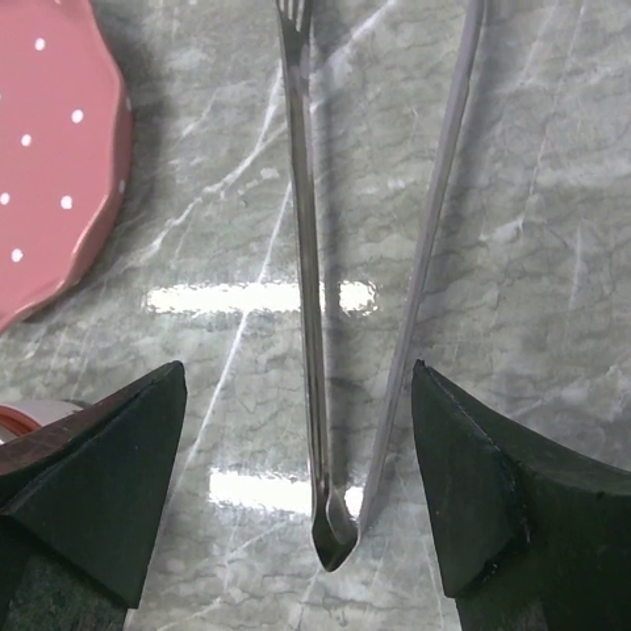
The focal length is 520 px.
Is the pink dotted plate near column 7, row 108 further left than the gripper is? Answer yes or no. Yes.
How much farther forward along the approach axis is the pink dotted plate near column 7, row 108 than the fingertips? The approach-axis offset between the TCP and the pink dotted plate near column 7, row 108 is 178 millimetres.
